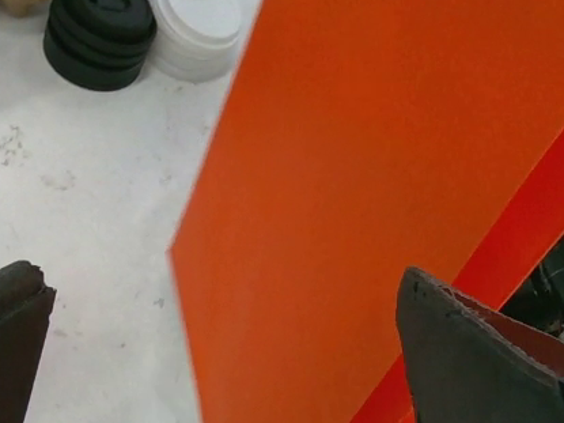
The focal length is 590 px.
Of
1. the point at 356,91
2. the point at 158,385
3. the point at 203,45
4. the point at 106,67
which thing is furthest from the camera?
the point at 203,45

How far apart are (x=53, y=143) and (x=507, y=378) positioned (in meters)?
0.443

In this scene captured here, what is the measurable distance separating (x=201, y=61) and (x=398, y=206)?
1.270 feet

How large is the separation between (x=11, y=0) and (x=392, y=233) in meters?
0.414

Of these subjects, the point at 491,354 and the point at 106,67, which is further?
the point at 106,67

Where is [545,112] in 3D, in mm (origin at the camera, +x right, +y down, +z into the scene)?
(66, -25, 152)

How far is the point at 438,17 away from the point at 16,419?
0.521 feet

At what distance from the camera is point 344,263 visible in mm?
221

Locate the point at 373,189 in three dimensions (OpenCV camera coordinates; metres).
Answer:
(0.031, -0.008, 0.208)

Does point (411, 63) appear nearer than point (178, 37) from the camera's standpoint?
Yes

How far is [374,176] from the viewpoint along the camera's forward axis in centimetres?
20.6

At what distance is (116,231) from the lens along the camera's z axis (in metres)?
0.455

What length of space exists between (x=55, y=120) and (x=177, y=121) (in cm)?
11.0

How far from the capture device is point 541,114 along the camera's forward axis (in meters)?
0.153

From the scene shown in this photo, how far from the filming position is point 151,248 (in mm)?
463

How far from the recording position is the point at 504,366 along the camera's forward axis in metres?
0.090

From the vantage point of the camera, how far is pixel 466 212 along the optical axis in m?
0.172

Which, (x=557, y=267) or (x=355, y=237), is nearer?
(x=355, y=237)

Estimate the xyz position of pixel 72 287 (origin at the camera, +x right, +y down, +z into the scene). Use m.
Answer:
(-0.153, 0.056, 0.418)

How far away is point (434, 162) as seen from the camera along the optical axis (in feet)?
0.599

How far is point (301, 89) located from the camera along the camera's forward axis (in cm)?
24.5

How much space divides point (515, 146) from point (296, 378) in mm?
139

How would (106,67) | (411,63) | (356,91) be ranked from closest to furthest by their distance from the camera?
(411,63) < (356,91) < (106,67)
